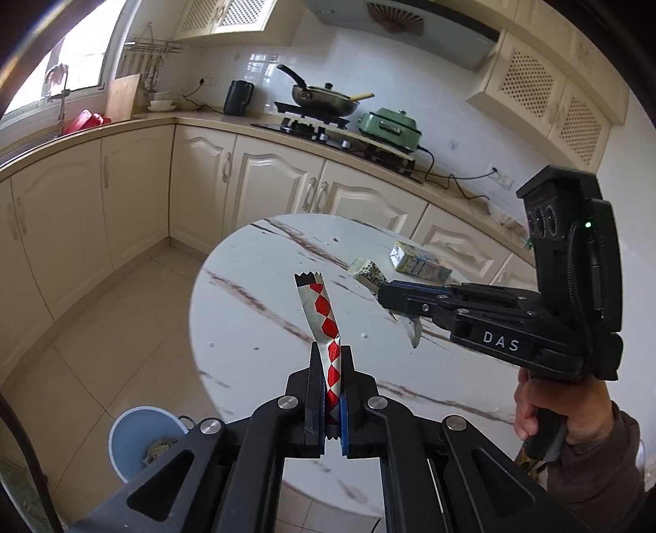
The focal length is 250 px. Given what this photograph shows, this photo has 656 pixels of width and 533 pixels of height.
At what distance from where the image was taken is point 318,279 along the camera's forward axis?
110 millimetres

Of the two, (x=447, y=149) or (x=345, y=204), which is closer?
(x=345, y=204)

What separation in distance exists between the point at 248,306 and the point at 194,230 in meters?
1.233

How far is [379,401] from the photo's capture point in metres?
0.079

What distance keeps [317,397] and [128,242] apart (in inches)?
57.82

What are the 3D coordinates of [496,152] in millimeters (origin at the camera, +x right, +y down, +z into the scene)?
(951, -800, 1130)

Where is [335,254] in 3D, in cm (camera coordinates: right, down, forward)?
(0.7, -7.0, 49.7)

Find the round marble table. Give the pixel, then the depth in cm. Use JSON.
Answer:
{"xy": [254, 263], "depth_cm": 39.5}

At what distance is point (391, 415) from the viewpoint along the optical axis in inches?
2.80

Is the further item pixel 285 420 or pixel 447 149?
pixel 447 149

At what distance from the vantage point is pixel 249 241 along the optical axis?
434mm

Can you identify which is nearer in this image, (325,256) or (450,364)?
(450,364)

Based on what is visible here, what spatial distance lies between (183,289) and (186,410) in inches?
26.36

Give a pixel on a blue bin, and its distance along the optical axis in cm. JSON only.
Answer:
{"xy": [140, 435], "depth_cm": 52.5}

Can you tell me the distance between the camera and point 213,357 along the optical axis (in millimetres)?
254

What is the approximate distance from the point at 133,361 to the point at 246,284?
0.903m

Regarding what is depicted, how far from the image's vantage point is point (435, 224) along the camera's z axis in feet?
3.013

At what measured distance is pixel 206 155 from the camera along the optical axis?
101.0cm

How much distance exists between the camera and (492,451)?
51mm
